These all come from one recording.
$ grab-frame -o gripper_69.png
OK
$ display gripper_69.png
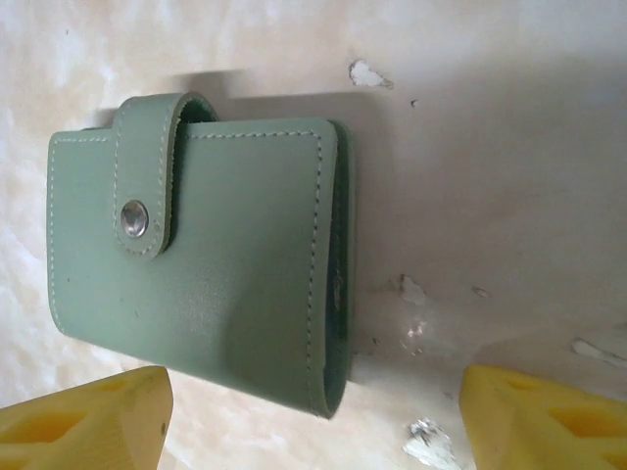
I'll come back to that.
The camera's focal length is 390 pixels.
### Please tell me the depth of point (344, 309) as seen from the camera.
around 10.0 cm

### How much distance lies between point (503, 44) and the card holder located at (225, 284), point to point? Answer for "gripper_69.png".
around 8.2 cm

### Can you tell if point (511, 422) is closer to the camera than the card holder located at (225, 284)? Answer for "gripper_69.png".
yes

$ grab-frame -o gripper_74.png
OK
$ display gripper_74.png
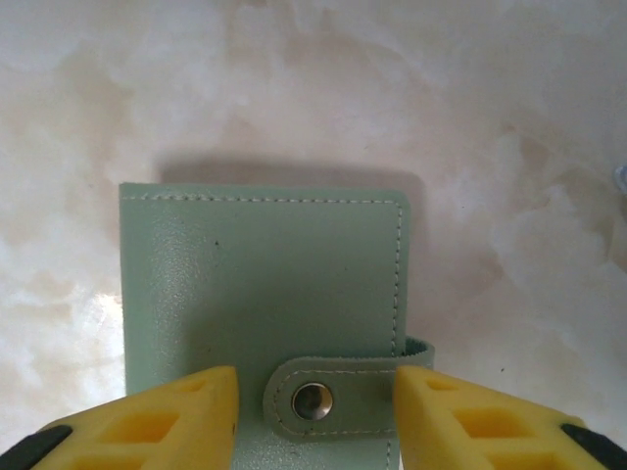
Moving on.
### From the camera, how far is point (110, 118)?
around 11.0 cm

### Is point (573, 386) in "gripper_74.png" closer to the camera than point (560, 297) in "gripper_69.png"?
no

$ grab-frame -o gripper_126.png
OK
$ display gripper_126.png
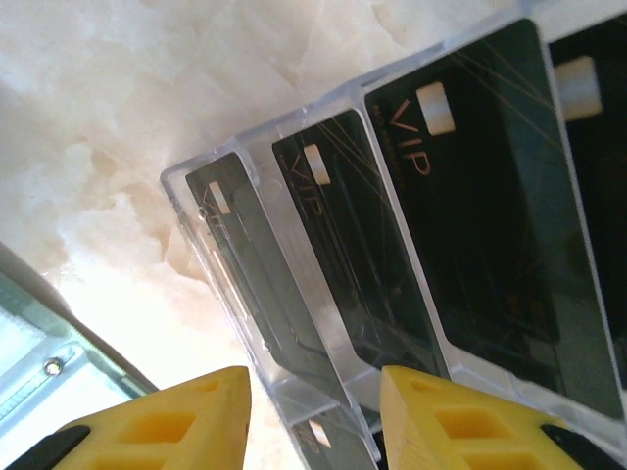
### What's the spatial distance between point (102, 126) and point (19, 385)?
around 10.4 cm

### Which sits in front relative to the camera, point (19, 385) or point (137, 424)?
point (137, 424)

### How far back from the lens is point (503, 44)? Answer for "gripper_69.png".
around 7.8 cm

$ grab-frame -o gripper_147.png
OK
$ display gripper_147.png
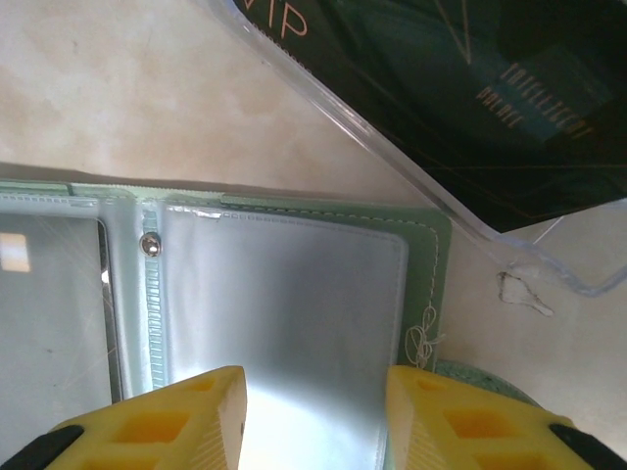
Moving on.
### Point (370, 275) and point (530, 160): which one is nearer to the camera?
point (530, 160)

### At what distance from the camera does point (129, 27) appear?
around 9.8 cm

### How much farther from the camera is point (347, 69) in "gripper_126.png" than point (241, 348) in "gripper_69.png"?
5.4 cm

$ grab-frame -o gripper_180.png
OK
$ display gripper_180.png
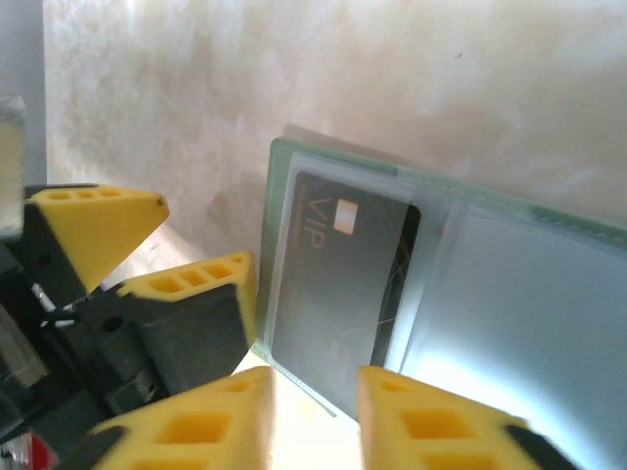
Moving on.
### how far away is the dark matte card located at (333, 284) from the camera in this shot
around 14.5 cm

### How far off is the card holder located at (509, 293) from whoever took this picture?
around 10.4 cm

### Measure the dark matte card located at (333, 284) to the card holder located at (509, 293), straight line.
around 6.2 cm

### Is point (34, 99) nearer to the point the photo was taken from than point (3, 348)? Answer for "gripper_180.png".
no

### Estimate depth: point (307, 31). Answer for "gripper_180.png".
around 15.3 cm

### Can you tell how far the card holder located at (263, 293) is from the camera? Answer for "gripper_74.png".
around 9.3 cm

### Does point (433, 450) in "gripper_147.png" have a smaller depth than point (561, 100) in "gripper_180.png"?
yes

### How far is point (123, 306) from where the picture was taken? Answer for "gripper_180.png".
around 12.2 cm

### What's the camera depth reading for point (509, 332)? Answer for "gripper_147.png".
around 9.9 cm

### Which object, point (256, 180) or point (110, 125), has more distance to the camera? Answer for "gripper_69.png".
point (110, 125)

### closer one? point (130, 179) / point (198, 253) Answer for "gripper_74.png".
point (198, 253)

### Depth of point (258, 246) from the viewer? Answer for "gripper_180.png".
around 18.9 cm

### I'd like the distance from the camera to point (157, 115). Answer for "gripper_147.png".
around 10.1 cm

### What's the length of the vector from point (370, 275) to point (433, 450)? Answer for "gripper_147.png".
around 4.4 cm

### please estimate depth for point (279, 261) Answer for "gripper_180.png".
around 16.5 cm

